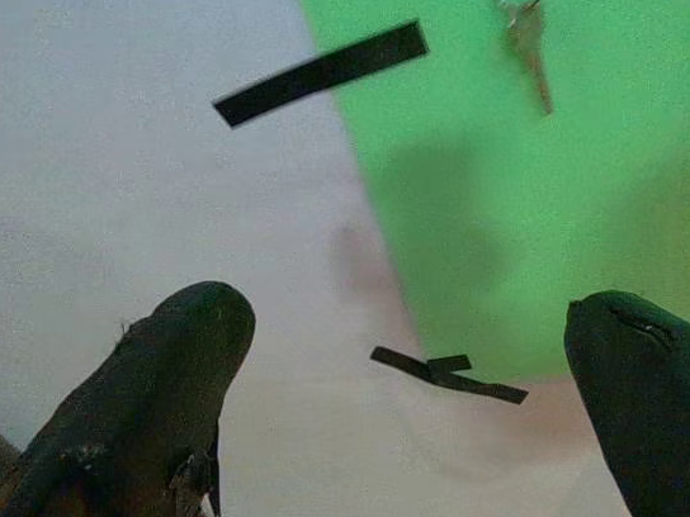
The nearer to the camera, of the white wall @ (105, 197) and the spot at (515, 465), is the white wall @ (105, 197).
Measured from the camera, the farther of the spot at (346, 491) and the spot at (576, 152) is the spot at (346, 491).
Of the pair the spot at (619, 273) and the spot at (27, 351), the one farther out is the spot at (27, 351).
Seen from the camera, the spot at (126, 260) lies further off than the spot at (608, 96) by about 10.3 cm.
